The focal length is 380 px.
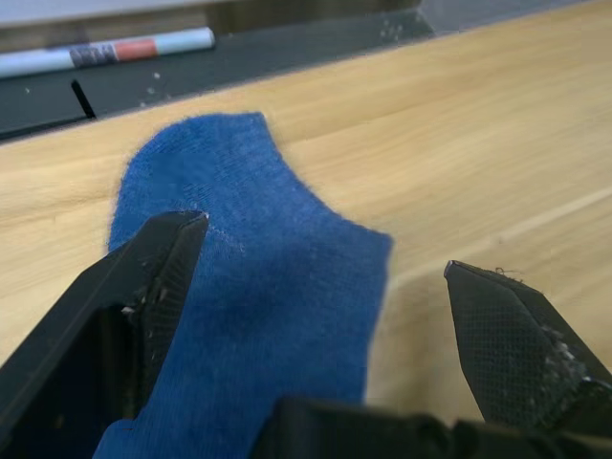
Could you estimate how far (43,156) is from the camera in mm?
150

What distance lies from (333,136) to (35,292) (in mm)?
131

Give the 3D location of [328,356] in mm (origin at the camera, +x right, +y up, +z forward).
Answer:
(8, -39, 116)

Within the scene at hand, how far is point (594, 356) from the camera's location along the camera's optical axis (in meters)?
0.063

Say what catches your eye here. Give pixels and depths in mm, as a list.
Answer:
- sock [259,288]: 123 mm

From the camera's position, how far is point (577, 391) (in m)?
0.060

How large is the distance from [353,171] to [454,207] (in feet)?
0.150

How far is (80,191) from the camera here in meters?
0.144

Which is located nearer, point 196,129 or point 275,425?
point 275,425

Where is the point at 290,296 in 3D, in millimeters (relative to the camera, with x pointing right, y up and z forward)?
(-4, -22, 123)

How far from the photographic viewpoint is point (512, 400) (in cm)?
7.3

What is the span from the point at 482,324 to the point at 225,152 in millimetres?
110

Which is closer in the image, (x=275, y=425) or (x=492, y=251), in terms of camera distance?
(x=275, y=425)

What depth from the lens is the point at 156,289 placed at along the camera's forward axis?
2.61 inches

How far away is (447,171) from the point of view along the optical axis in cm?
16.8

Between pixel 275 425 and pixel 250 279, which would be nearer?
pixel 275 425

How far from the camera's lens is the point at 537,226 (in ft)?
0.518

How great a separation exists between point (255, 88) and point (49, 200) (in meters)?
0.102
